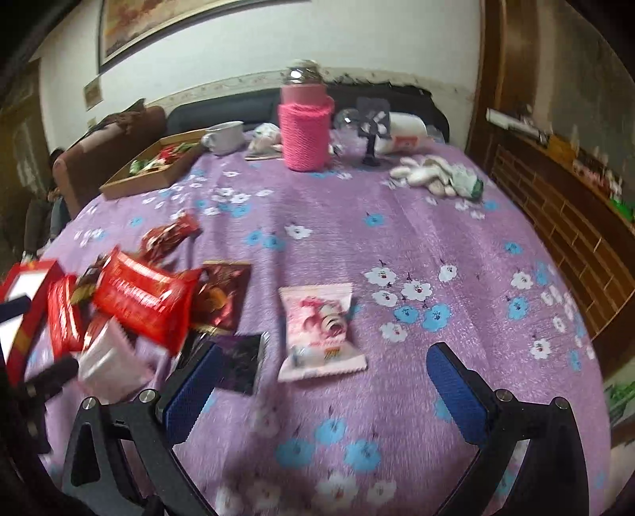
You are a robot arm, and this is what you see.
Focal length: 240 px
d(the point at x=167, y=132, the pink packet seen at x=320, y=332) (inches): 71.9
nearer the camera, the point at x=264, y=313 or the pink packet seen at x=320, y=332: pink packet seen at x=320, y=332
the point at x=354, y=321 depth beyond the point at x=171, y=418 (inches): 5.0
depth of the small fan seen at x=373, y=127 (inches): 14.4
